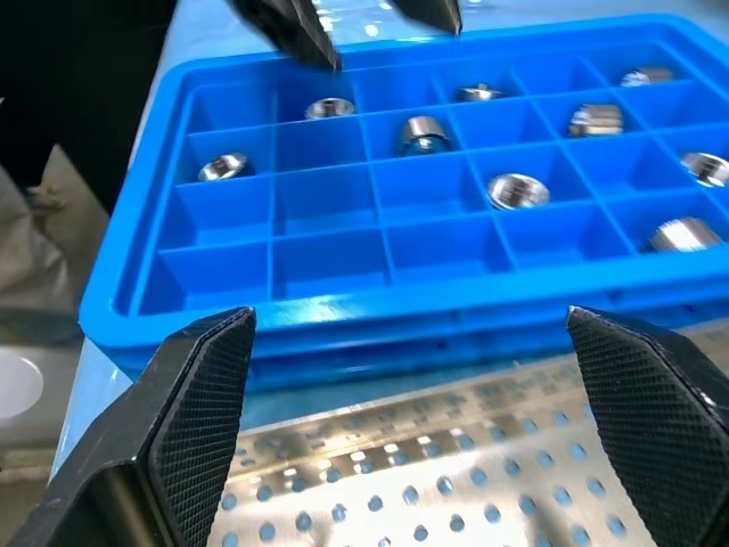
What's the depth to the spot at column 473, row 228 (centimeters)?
21.7
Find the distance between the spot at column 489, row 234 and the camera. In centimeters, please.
22.0
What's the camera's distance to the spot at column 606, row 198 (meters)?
0.217
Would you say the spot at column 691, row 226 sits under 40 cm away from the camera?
Yes.
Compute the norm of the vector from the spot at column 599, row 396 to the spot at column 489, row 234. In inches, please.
5.5
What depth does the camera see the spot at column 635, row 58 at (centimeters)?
29.9
